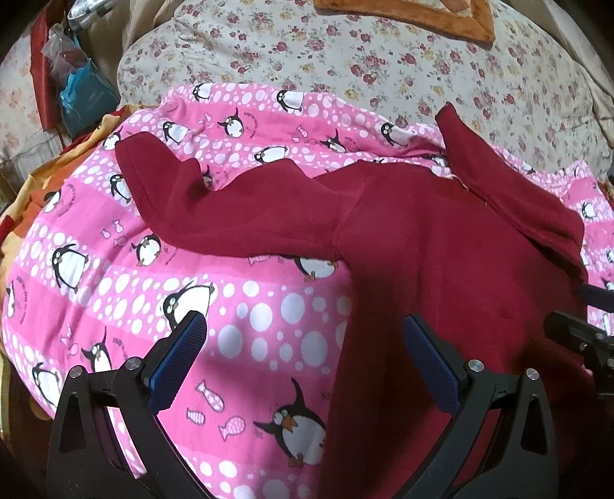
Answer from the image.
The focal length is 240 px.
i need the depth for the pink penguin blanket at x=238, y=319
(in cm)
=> around 16.7 cm
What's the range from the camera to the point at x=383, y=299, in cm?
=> around 14.8 cm
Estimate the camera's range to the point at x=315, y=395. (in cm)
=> around 13.3 cm
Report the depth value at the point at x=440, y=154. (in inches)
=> around 13.5 in
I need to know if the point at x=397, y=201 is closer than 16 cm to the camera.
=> no
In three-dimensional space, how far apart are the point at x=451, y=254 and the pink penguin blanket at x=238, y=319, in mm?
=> around 192 mm
